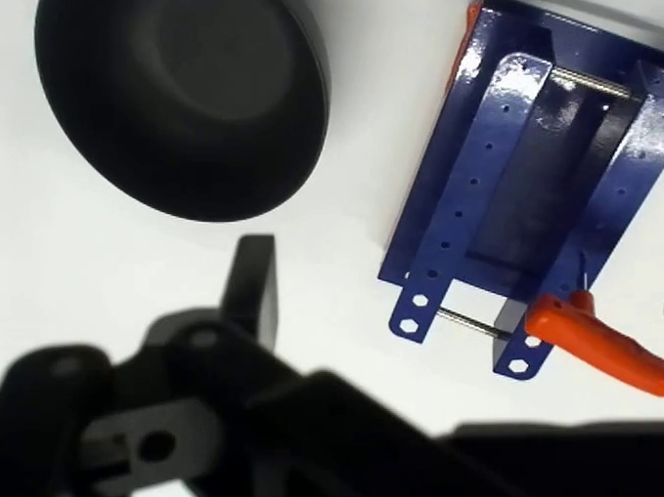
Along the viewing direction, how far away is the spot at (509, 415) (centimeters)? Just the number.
55.8
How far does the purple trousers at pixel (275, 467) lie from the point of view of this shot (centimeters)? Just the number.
No purple trousers in this image.
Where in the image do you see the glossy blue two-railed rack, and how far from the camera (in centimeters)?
(475, 180), 37.8 cm
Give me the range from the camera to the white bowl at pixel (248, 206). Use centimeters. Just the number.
No white bowl in view.
